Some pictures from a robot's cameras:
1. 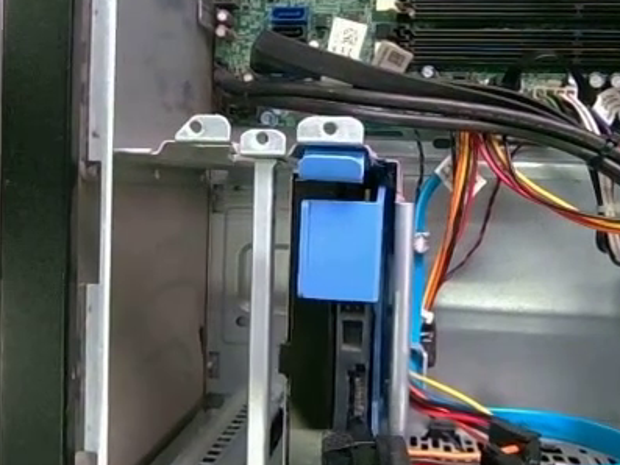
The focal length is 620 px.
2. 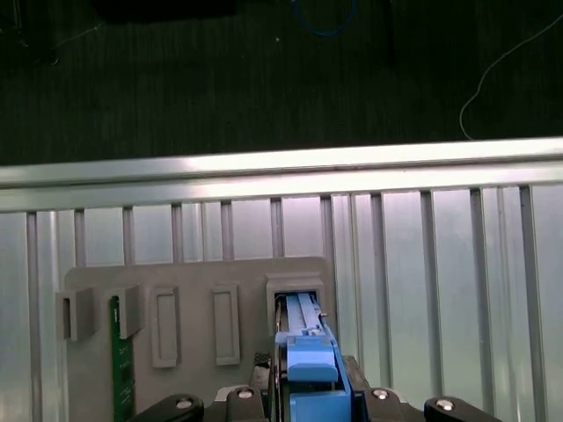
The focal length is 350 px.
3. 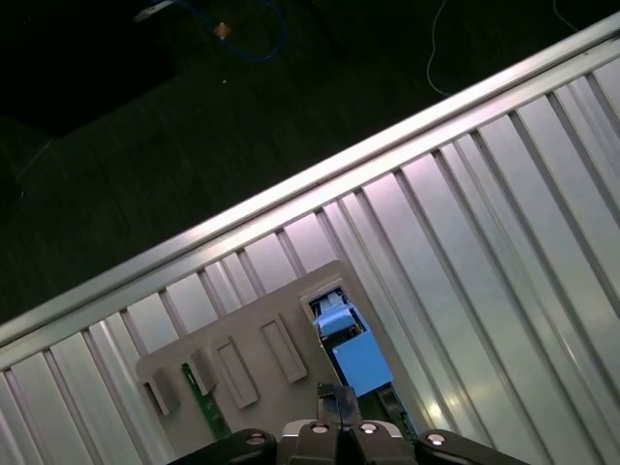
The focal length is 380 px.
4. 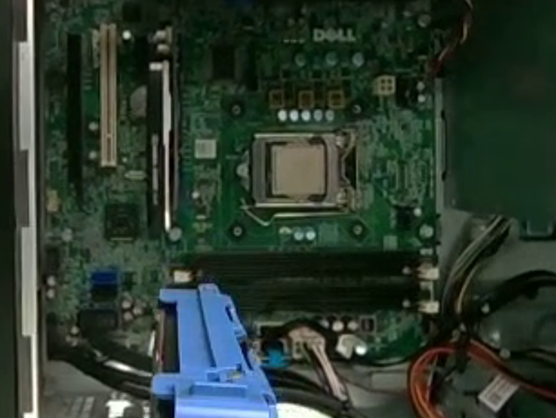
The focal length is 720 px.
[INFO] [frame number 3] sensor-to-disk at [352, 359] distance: 18.6 centimetres.
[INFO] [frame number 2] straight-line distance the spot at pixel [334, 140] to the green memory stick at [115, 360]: 95.9 centimetres.
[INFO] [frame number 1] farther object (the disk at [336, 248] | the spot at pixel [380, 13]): The spot at pixel [380, 13].
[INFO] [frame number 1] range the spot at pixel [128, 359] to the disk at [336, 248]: 10.7 centimetres.
